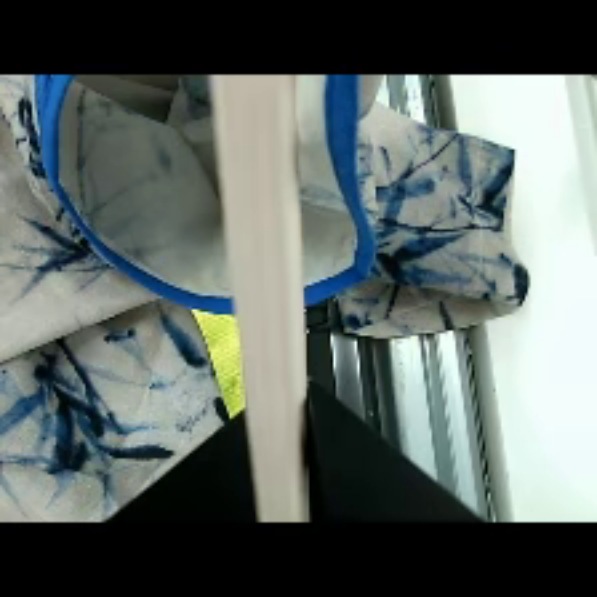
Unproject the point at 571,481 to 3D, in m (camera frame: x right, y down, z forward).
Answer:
(0.130, 0.076, 0.282)

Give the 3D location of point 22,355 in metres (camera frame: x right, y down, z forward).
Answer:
(-0.082, 0.015, 0.206)

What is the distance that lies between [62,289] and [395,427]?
0.147 metres

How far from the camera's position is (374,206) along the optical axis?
0.820 ft

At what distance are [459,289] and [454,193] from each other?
0.146ft

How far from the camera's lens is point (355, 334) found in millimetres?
269

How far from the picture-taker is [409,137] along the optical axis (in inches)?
10.63

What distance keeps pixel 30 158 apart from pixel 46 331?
0.189 feet

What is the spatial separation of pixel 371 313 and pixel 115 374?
108mm

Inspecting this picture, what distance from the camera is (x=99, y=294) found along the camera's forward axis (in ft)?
0.695

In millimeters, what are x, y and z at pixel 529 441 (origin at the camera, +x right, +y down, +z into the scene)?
(111, 58, 282)

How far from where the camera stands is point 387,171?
259 millimetres

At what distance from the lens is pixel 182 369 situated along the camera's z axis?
0.762 ft

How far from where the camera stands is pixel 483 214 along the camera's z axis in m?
0.273

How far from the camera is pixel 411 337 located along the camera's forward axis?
10.98 inches

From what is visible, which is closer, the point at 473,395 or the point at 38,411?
the point at 38,411

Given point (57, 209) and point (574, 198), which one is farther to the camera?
point (574, 198)

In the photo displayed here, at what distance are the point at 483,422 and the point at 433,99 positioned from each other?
0.148m

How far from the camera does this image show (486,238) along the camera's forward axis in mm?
265

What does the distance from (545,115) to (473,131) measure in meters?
0.039
